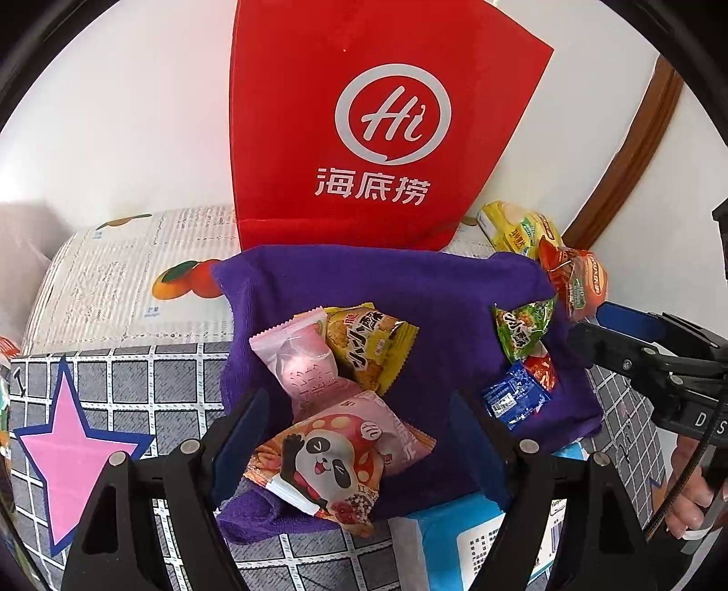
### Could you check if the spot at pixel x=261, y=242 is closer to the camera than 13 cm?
no

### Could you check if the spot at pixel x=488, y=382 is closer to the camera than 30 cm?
yes

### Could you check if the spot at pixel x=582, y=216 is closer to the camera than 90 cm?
yes

